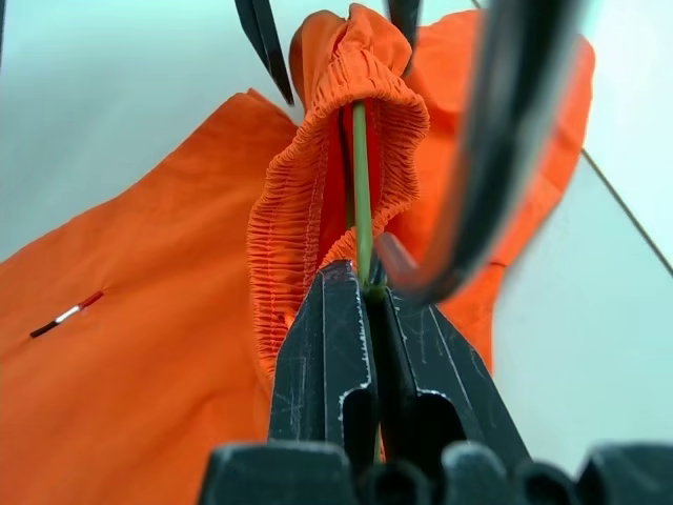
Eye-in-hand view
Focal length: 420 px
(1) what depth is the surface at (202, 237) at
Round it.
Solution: The camera is 22cm from the surface at (202, 237).
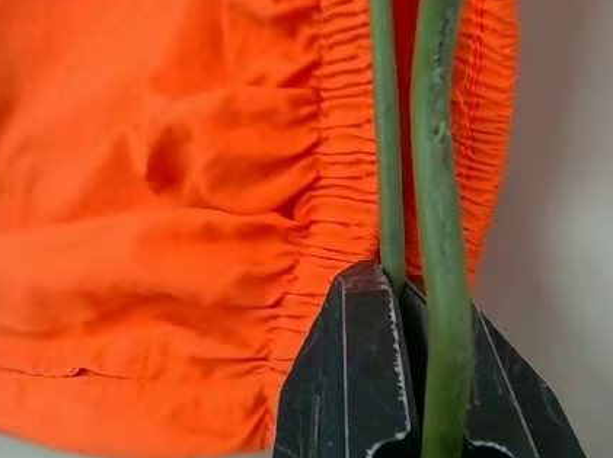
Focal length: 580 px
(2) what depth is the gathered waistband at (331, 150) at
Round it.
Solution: The camera is 11cm from the gathered waistband at (331, 150).
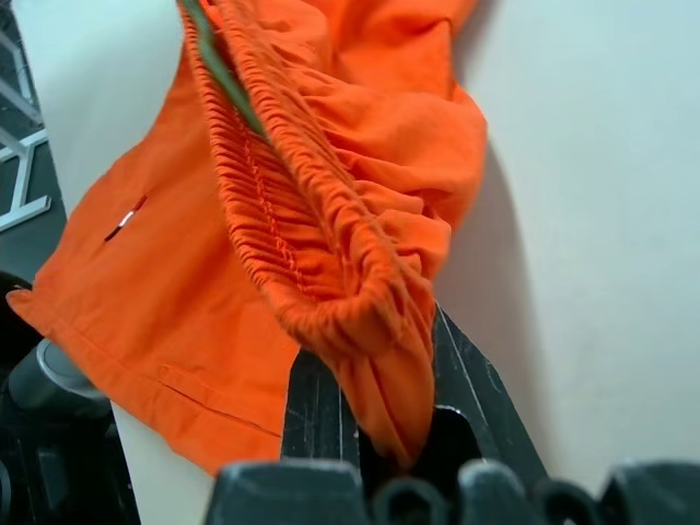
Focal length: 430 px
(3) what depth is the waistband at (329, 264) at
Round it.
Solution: The camera is 7cm from the waistband at (329, 264).
